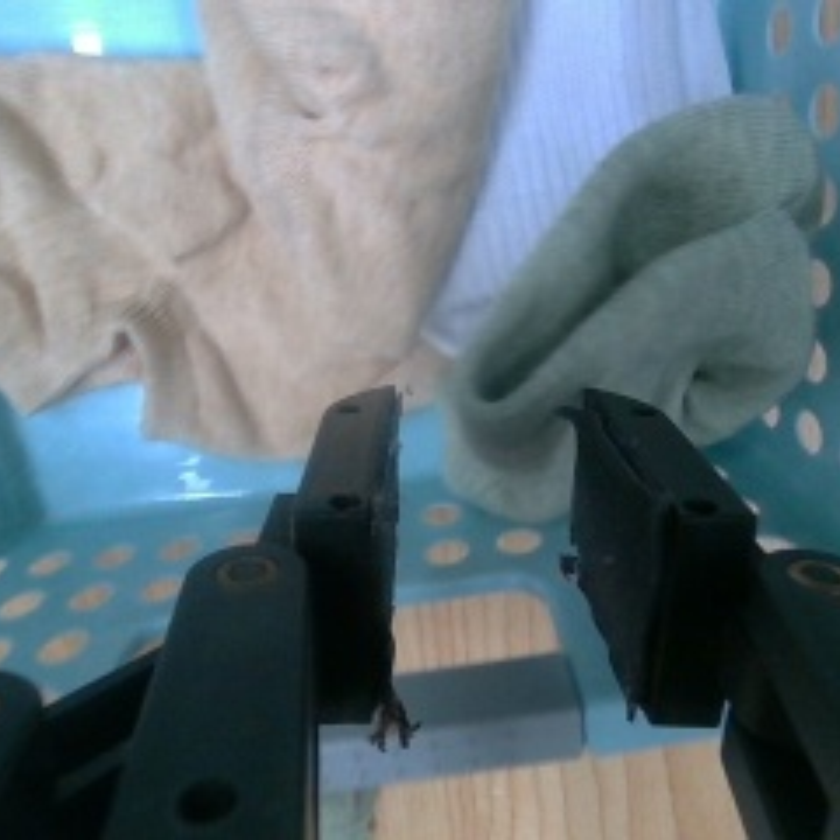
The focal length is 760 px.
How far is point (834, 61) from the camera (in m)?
0.127
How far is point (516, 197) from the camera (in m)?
0.154
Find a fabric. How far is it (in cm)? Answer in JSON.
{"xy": [652, 306], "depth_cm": 12.8}
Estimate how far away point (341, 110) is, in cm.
14.2
